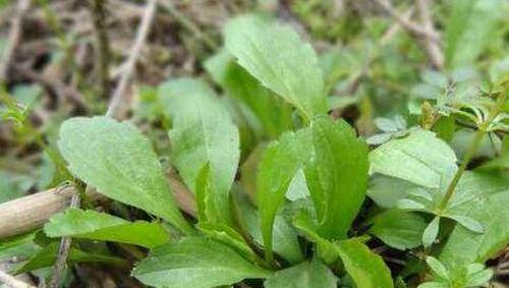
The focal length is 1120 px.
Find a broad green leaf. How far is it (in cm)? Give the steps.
Location: (203, 142)
Endpoints: (183, 78), (226, 222)
Span in pixels = √((226 − 183)² + (222 − 78)²) = 150 px
True span ≈ 5.6 cm
Distance from the camera = focal length × true span / span in pixels = 1120 × 5.6 / 150 = 41.8 cm
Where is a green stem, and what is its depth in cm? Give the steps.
Location: (472, 150)
Endpoints: (439, 210), (505, 92)
Span in pixels = √((505 − 439)² + (210 − 92)²) = 135 px
True span ≈ 4.4 cm
Distance from the camera = focal length × true span / span in pixels = 1120 × 4.4 / 135 = 36.5 cm
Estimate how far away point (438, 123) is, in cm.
40.1
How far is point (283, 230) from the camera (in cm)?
39.1
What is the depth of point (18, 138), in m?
0.566
